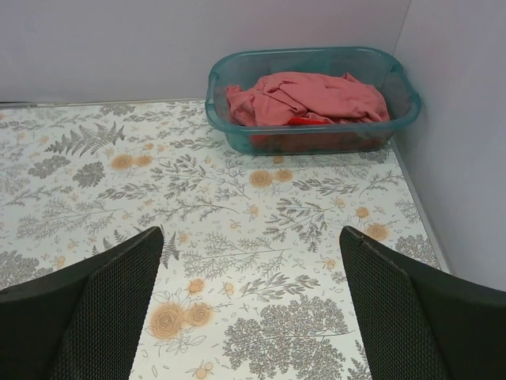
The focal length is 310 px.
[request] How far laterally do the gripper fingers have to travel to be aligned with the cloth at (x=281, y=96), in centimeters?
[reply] My estimate is 5.0 cm right.
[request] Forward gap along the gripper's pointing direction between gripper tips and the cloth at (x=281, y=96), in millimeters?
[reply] It's 403 mm.
